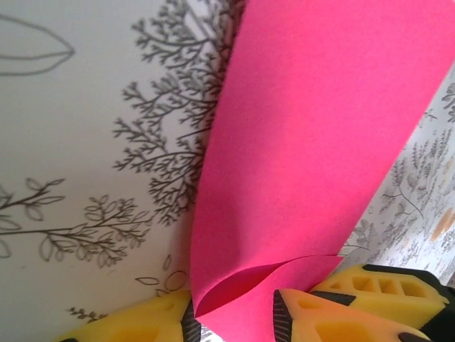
Estimate how far the pink paper sheet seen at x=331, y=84 sits to the left or right of the gripper tips. A rough figure will do.
Answer:
1 inch right.
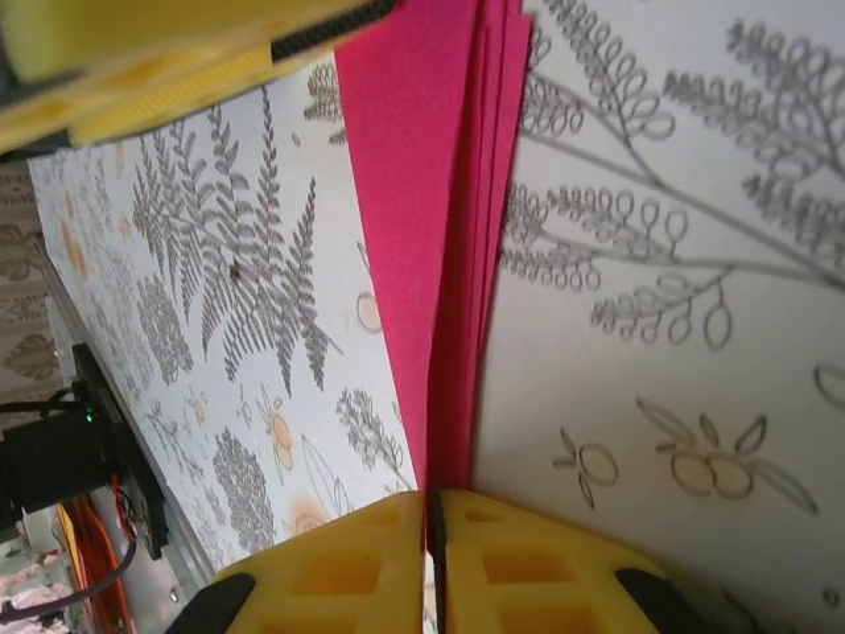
Estimate how far the sheet seen at x=664, y=390 sits to the left or right of the gripper tips. A rough figure will do.
Answer:
1 inch right.
